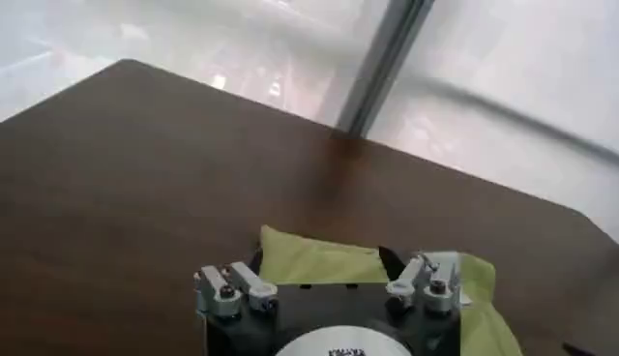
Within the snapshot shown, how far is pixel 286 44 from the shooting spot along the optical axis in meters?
0.80

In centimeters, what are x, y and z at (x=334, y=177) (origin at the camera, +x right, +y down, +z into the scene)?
(4.4, -0.2, 53.2)

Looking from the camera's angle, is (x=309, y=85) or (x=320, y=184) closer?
(x=320, y=184)

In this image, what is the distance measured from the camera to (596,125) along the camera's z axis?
2.936 ft

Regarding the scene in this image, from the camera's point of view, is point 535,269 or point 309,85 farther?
point 309,85

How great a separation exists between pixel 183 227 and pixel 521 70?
0.90 meters

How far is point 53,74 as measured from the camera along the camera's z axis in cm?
82.4

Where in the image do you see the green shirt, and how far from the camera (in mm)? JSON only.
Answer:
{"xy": [319, 261], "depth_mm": 343}

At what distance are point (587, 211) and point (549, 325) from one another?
886 mm

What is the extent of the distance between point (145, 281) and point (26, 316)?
0.08 metres

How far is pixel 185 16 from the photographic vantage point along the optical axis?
2.488ft

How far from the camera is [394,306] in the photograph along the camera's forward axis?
130 mm

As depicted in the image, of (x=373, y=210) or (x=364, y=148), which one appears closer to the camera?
(x=373, y=210)

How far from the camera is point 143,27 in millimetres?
769

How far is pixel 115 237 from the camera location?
12.12 inches

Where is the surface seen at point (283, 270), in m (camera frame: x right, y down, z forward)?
(-0.024, 0.093, 0.322)

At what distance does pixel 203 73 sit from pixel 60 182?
565 millimetres

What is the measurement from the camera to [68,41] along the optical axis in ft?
2.56
